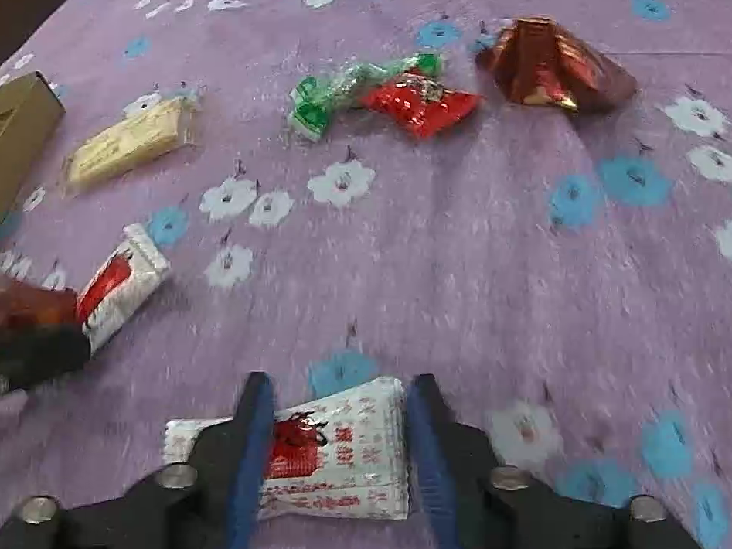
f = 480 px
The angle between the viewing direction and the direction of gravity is 32°.
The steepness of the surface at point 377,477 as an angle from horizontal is 26°.
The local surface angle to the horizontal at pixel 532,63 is 76°.
